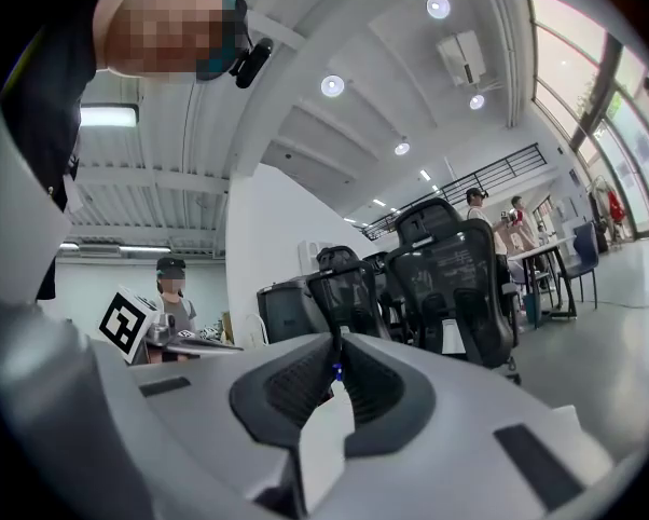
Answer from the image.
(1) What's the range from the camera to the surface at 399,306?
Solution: 1.06 meters
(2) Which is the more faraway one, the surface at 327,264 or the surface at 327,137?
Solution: The surface at 327,137
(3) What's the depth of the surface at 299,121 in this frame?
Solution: 3.94 meters
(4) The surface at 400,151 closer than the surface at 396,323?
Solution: No
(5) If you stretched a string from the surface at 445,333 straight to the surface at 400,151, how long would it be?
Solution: 6.06 meters
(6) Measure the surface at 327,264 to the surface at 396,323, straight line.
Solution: 0.87 meters
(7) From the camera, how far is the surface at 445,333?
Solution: 0.56 meters
